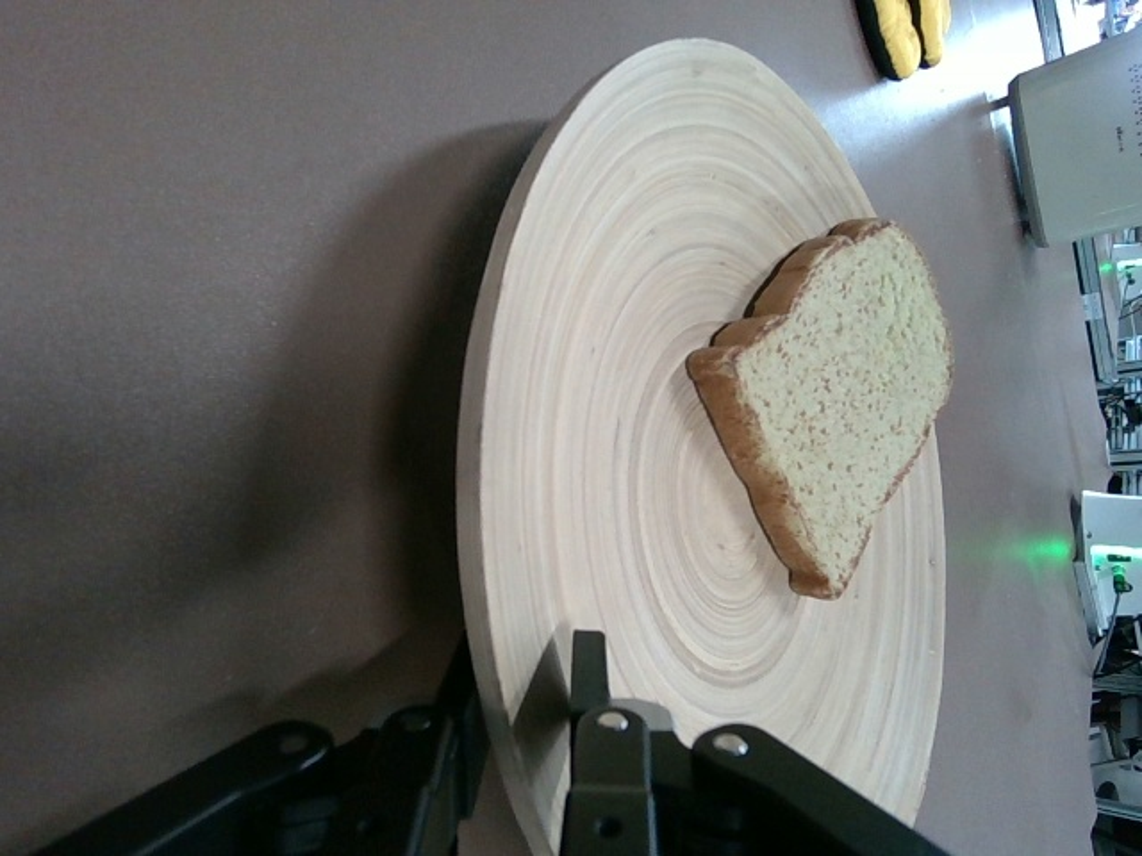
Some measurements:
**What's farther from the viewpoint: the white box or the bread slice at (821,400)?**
The white box.

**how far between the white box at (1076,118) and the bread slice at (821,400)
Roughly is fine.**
Roughly 96cm.

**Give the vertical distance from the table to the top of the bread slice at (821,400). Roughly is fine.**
Roughly 6cm.

